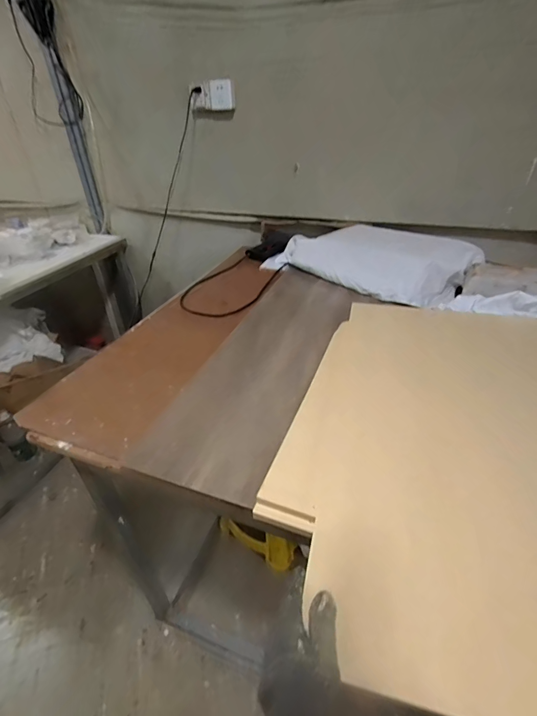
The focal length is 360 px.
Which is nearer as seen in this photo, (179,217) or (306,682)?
(306,682)

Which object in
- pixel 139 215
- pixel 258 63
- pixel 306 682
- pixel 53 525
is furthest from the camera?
pixel 139 215

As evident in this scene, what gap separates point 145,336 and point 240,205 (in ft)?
2.790

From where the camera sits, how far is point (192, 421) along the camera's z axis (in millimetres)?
683

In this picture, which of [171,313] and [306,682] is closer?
[306,682]

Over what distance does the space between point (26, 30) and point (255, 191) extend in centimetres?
100.0

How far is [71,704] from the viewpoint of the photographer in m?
0.999

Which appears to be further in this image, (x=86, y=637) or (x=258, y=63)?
(x=258, y=63)

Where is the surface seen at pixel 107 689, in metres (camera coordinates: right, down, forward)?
(-0.459, 0.947, 1.020)

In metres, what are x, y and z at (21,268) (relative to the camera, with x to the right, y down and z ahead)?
(-0.960, -0.347, 1.390)

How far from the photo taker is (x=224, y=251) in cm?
167.8

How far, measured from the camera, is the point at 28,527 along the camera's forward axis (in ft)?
4.643

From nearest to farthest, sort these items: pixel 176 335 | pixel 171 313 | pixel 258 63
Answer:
pixel 176 335 < pixel 171 313 < pixel 258 63

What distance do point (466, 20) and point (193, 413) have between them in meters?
0.942

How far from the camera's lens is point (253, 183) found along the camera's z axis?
1.464 meters

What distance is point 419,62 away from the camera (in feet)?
2.833

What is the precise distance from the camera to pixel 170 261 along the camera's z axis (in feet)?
5.584

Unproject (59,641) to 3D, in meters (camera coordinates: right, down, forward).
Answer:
(-0.652, 0.881, 1.113)

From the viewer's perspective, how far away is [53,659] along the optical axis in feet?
3.530

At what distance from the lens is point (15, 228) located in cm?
166.6

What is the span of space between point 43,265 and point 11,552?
1.117 m

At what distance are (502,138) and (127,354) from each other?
1012mm

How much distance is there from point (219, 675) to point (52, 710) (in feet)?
1.516
